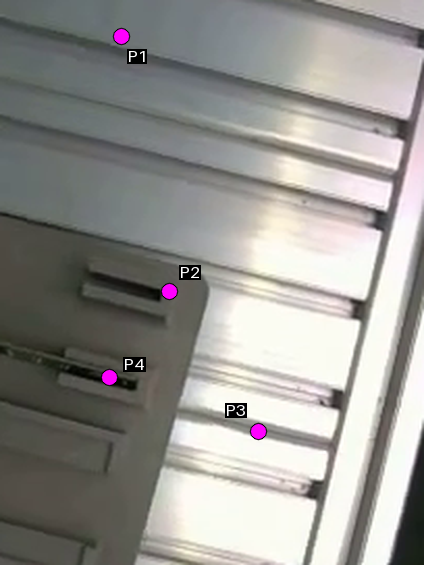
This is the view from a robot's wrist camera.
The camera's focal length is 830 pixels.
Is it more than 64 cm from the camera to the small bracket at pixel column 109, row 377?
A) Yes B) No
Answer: B
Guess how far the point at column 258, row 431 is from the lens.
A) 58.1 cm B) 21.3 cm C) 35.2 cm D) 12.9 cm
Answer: C
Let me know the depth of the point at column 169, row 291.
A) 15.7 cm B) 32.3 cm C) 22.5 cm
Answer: B
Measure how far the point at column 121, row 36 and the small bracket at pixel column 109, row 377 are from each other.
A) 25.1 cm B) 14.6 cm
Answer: B
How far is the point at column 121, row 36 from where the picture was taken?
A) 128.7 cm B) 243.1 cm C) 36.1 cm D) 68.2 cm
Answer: C
